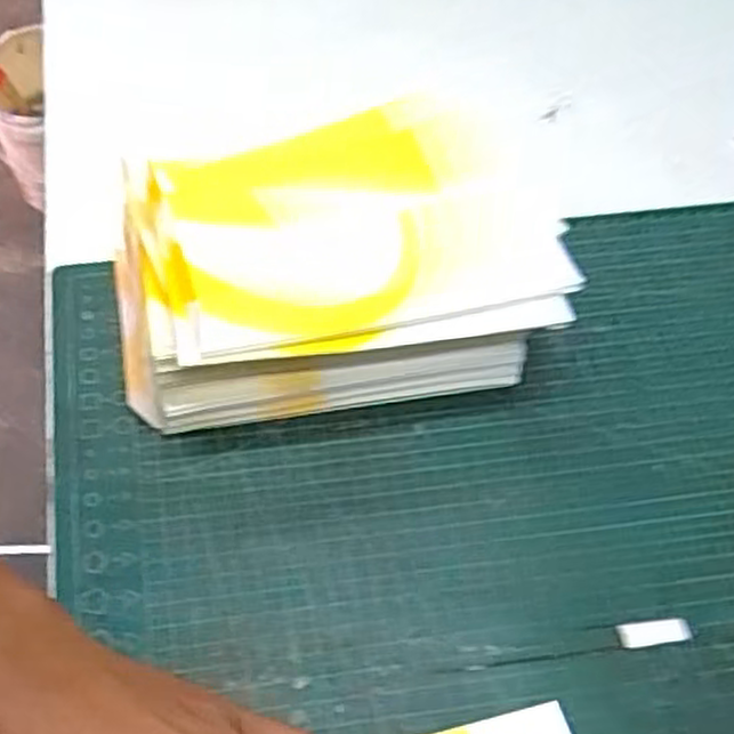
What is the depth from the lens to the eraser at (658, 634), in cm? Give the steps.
Edges: (618, 639), (690, 628)
Physical size across the line of sight ≈ 3.1 cm
Size in pixels = √((690 − 618)² + (639 − 628)²) = 73 px
Focal length ≈ 840 px
Depth = focal length × physical size / size in pixels = 840 × 3.1 / 73 = 35.7 cm
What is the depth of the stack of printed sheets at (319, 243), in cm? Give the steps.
Edges: (114, 275), (582, 275)
Physical size across the line of sight ≈ 22.7 cm
Size in pixels = 582 − 114 = 468 px
Depth = focal length × physical size / size in pixels = 840 × 22.7 / 468 = 40.7 cm
